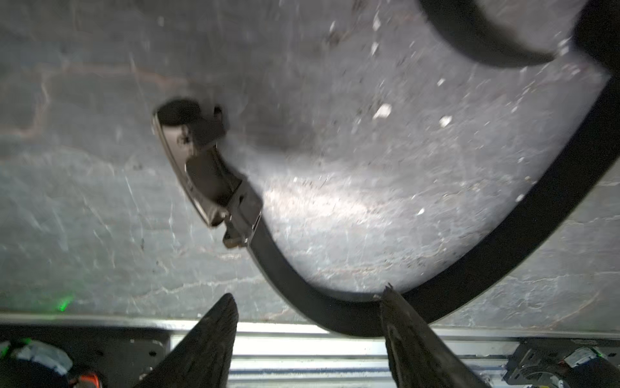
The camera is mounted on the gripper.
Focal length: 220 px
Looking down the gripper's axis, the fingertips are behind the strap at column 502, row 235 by 0.099 metres.
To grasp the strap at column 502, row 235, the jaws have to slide right.
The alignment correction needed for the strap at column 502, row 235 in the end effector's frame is 0.181 metres to the right and 0.040 metres down.
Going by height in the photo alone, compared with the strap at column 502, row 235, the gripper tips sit lower.
